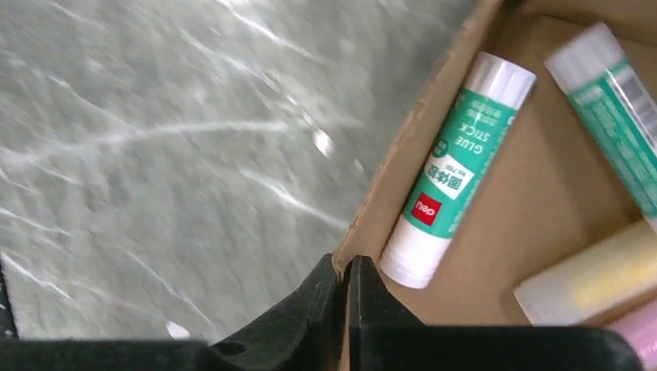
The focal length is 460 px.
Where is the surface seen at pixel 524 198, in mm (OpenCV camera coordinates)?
(72, 5, 162)

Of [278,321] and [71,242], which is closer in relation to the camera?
[278,321]

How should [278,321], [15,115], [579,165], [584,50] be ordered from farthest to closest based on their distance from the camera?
[15,115], [579,165], [584,50], [278,321]

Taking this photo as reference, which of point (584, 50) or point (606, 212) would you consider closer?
point (584, 50)

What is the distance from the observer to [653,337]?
154 millimetres

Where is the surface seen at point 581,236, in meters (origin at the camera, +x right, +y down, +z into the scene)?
(0.095, 0.019, 0.162)

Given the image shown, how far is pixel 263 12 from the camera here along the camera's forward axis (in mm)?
156

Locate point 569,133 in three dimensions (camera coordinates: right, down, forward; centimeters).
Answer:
(8.4, -1.8, 15.3)

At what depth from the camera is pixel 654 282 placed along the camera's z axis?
5.76 inches

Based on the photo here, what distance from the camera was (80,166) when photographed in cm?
18.1

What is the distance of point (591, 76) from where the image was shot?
12.9cm

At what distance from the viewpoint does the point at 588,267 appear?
15.3 centimetres

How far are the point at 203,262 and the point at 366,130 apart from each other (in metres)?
0.086

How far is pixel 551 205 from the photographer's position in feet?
0.527

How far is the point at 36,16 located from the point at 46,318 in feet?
0.408

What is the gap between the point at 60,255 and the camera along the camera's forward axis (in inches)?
7.63

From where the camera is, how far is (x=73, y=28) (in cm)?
16.6

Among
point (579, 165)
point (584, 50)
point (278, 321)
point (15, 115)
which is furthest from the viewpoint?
point (15, 115)

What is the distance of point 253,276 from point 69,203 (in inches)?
3.05

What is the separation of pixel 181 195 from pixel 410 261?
0.299ft

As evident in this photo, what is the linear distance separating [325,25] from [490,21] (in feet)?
0.175

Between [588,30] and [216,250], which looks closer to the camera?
[588,30]
